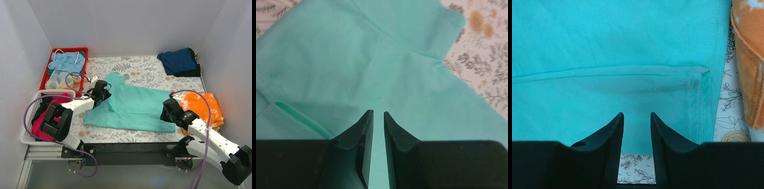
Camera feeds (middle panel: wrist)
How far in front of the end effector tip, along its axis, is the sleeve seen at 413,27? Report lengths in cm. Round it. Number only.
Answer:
14
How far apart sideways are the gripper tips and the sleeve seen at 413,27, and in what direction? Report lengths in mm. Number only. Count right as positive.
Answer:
+51
